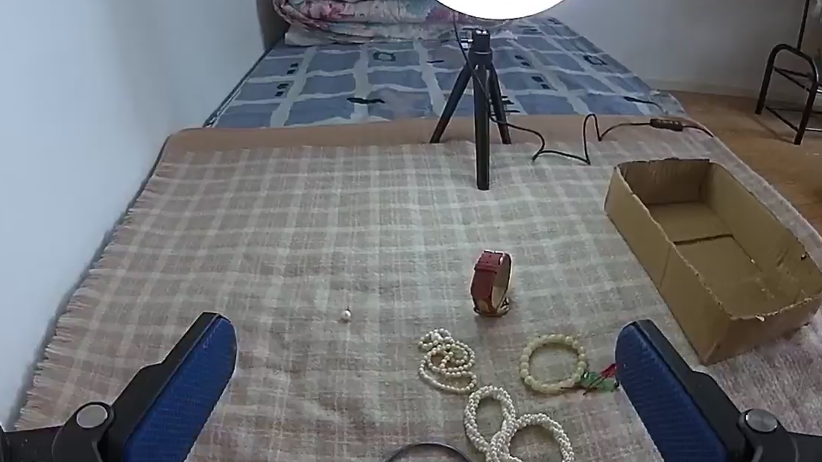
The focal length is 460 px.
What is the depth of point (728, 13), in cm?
172.2
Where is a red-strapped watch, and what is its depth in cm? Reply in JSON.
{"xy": [492, 272], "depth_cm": 38.6}
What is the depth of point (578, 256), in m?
0.472
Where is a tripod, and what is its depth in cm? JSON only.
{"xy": [479, 60], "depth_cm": 58.4}
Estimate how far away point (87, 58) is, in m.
0.436
